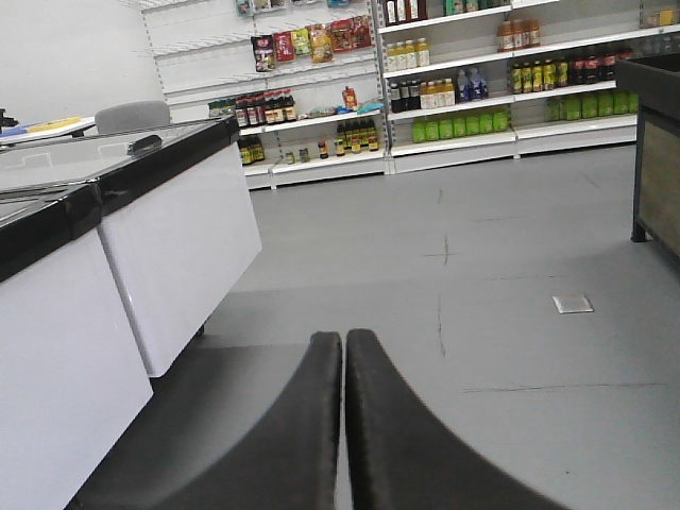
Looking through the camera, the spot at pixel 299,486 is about 0.06 meters away.
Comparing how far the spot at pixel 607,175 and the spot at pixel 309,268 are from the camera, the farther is the spot at pixel 607,175.
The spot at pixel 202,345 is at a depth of 2.05 meters.
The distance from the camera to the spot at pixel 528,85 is 3.72 meters.
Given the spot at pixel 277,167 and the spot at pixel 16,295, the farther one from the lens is the spot at pixel 277,167.
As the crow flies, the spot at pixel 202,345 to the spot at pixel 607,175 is 2.47 meters.
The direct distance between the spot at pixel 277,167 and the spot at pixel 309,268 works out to 1.78 meters.
